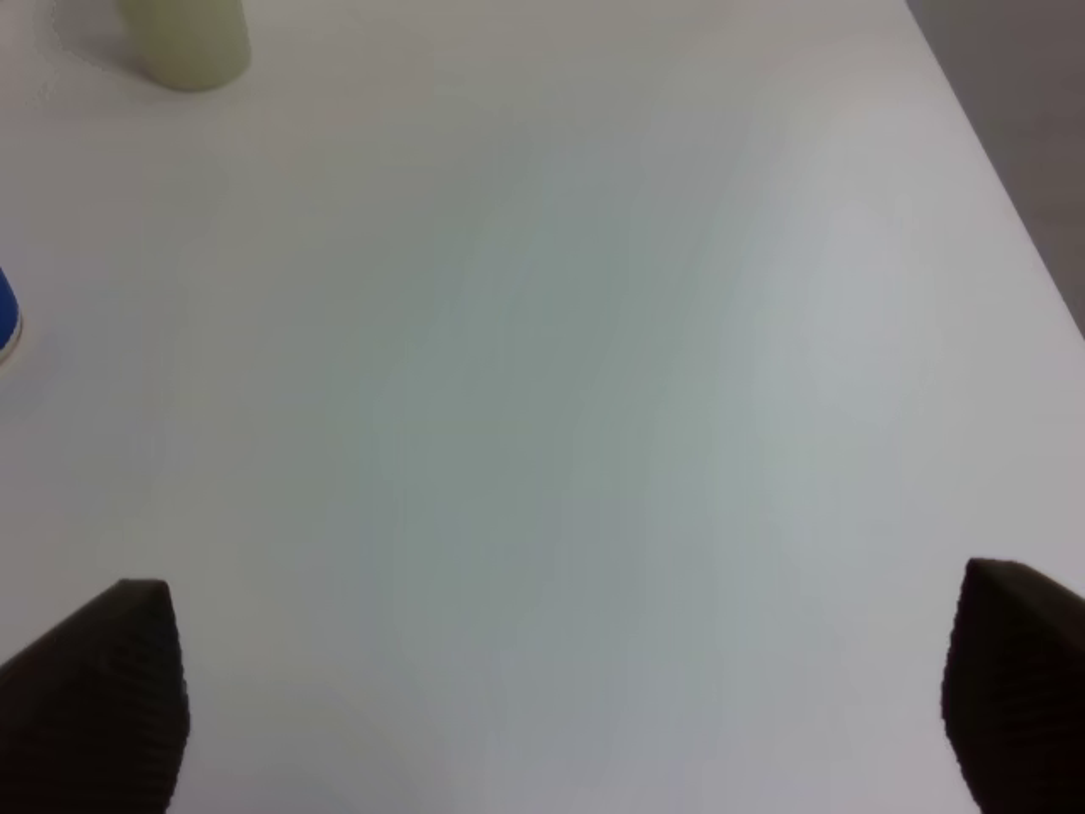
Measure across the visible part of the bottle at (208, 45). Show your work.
Actual size ~ 5.2 cm
Edges: (136, 45), (248, 45)
Size in pixels = 248 - 136 = 112 px
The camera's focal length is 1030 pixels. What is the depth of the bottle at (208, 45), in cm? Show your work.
Distance from the camera = focal length * actual size / size in pixels = 1030 * 5.2 / 112 = 47.8 cm
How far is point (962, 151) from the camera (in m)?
0.509
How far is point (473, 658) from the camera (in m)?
0.337
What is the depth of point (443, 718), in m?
0.324
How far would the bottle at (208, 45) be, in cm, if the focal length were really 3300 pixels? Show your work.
Distance from the camera = focal length * actual size / size in pixels = 3300 * 5.2 / 112 = 153.2 cm
